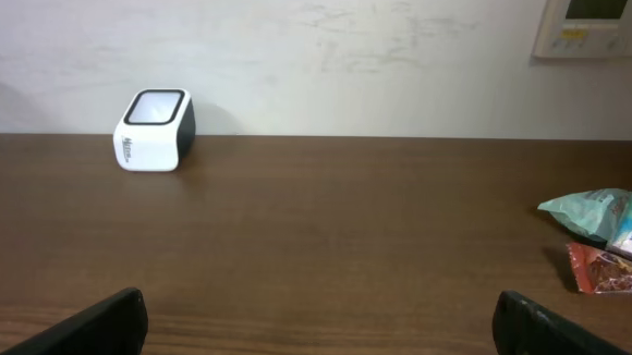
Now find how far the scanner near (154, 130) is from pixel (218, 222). approx. 18.3 cm
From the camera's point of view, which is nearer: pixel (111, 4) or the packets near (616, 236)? the packets near (616, 236)
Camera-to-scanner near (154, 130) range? approx. 49.3 cm
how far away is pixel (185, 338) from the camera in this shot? approx. 27.5 cm
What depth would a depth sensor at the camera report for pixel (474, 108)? approx. 60.2 cm
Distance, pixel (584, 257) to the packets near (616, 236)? approx. 4.9 cm
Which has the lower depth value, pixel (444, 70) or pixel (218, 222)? pixel (218, 222)
